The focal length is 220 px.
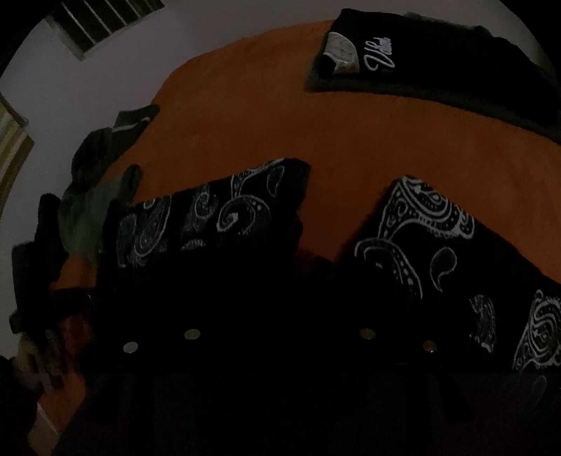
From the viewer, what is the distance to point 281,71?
0.295 metres

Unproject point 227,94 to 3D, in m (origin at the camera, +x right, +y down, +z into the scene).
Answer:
(-0.095, -0.255, 0.323)

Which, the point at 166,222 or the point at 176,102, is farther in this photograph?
the point at 176,102

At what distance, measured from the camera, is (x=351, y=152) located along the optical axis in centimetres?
17.2

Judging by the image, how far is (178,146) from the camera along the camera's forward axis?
0.300 meters

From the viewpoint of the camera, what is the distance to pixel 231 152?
0.231 meters

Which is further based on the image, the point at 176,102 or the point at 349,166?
the point at 176,102

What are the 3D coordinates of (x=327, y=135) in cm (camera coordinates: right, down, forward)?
(4.5, -9.7, 19.0)

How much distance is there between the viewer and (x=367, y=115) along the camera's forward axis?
18.3cm

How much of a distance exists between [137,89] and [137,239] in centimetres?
89.6

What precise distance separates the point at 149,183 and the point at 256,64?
33.5cm

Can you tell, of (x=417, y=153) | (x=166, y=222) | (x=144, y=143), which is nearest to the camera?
(x=417, y=153)

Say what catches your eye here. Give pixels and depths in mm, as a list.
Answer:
- orange bedcover (281,123): 221 mm

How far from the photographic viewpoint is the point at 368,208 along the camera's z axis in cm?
14.8

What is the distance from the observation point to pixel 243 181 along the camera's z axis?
199 millimetres

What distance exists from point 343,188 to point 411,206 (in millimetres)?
56

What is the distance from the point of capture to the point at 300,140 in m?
0.199

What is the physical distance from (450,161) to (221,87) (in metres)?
0.427
